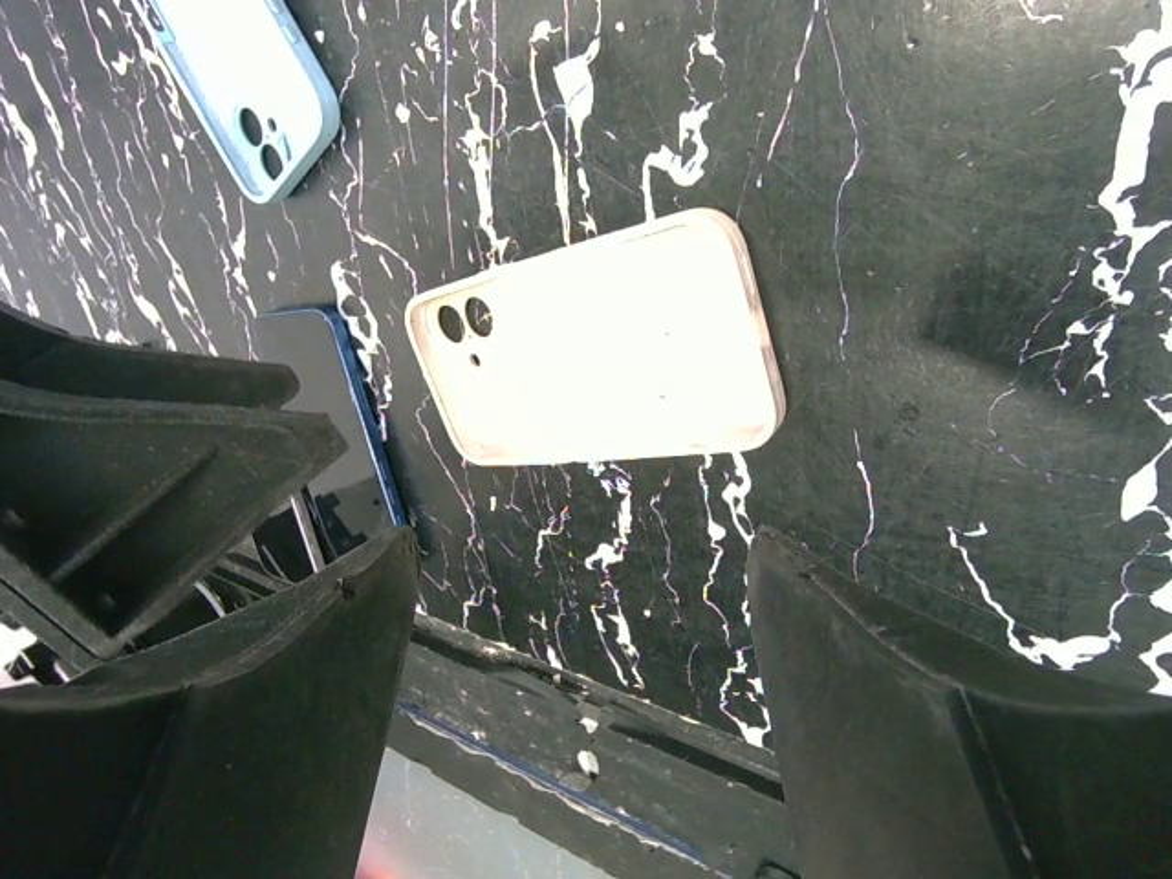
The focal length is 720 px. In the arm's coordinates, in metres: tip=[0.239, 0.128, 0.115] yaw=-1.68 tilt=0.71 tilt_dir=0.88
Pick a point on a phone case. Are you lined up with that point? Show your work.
Phone case: at (616, 347)
Spot straight below the gripper: (769, 388)
Error right in the image: about -0.058 m
Error up in the image: about 0.000 m
Image right, in the arm's axes = (cos(yaw), sin(yaw)) = (cos(-1.68), sin(-1.68)) = (-0.109, -0.994)
Image up, in the arm's axes = (-sin(yaw), cos(yaw)) = (0.994, -0.109)
Move = error right * image right + error up * image up = -0.058 * (-0.109, -0.994) + 0.000 * (0.994, -0.109) = (0.006, 0.058) m
Target = tip + move = (0.239, 0.128) + (0.006, 0.058) = (0.245, 0.186) m
Length of the move = sqrt(0.006^2 + 0.058^2) = 0.058 m
Lined up (within 0.02 m)? 0.058 >= 0.02, so no
